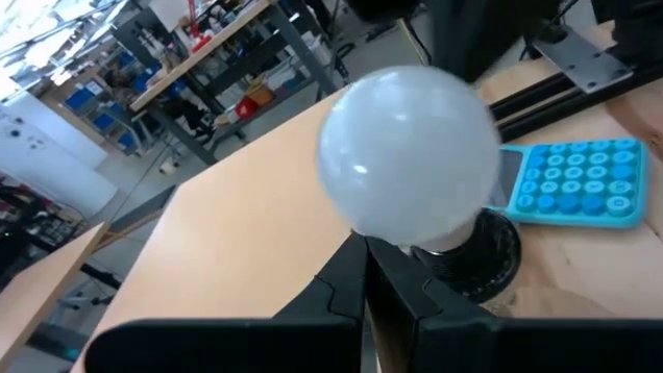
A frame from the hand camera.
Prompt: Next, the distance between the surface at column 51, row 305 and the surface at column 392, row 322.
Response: 1381 mm

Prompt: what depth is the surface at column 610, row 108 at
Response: 403 mm

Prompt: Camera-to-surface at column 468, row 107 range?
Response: 110 mm

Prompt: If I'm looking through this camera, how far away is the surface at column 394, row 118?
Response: 110 mm

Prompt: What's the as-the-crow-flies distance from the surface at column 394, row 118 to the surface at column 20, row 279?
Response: 1951 mm

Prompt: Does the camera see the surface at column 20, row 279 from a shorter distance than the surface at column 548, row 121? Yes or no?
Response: no

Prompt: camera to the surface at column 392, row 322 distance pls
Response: 75 mm

